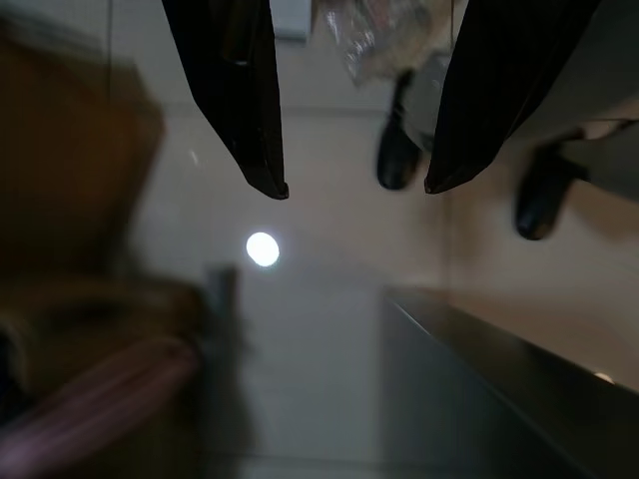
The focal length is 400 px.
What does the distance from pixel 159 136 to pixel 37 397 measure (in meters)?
0.451

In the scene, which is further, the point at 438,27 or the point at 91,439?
the point at 438,27

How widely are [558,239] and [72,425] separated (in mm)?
672

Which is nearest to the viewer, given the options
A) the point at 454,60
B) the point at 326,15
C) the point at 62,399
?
the point at 454,60

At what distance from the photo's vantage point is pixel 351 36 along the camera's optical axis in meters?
0.592

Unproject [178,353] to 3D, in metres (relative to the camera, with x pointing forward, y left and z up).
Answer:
(0.471, 0.169, -0.128)

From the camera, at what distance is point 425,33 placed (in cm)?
59.8

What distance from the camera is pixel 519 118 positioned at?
78 millimetres

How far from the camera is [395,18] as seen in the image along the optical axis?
1.861 feet

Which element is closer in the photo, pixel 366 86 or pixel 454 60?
pixel 454 60

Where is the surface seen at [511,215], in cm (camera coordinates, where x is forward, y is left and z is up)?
(62.7, -30.3, 4.9)

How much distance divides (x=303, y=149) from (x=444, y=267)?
29.7 centimetres

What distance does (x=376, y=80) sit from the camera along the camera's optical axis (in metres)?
0.615

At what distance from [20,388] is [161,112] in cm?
46.9

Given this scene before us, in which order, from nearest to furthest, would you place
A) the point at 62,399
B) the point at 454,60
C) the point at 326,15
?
the point at 454,60 → the point at 62,399 → the point at 326,15

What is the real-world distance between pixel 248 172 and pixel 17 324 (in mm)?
330

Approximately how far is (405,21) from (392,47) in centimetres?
3.8

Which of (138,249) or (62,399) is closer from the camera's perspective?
(62,399)

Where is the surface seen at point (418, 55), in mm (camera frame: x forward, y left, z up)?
(610, -153, 295)

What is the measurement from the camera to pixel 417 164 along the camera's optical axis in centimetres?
62.1

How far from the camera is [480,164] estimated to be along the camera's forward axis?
91 millimetres

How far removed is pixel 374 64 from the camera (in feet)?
1.981

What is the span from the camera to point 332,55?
0.613 m
